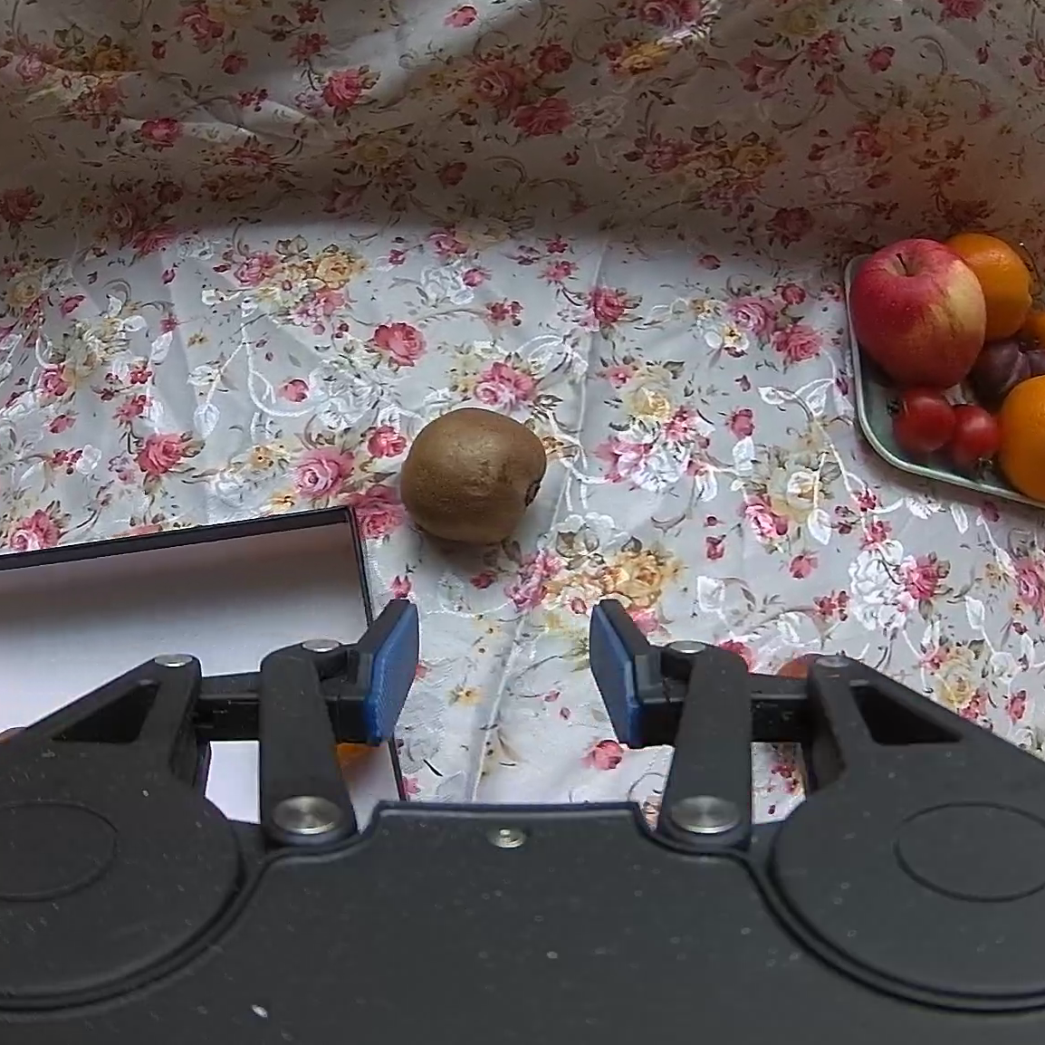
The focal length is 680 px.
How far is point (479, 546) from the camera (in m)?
0.270
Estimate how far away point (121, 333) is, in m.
0.306
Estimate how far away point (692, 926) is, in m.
0.045
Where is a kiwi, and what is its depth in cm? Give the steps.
Location: (474, 466)
Opposite edges: (446, 539), (496, 413)
Size in pixels = √((496 − 446)² + (539 − 413)²) = 136 px
True size ≈ 5.1 cm
Distance = focal length × true size / size in pixels = 680 × 5.1 / 136 = 25.5 cm
